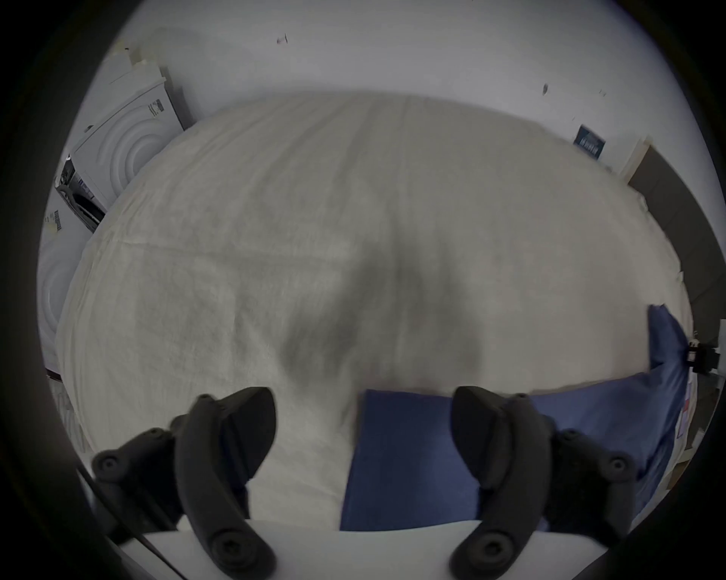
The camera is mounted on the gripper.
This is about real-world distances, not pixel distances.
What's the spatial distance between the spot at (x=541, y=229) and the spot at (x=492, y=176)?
10.3 centimeters.

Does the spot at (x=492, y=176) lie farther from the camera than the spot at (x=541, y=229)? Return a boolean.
True

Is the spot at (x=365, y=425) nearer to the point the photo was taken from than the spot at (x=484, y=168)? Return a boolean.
True

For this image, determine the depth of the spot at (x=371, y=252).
18.1 centimeters.

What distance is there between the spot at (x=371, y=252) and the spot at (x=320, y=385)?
11.4 centimeters.

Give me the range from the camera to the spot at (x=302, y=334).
15.3 centimeters.

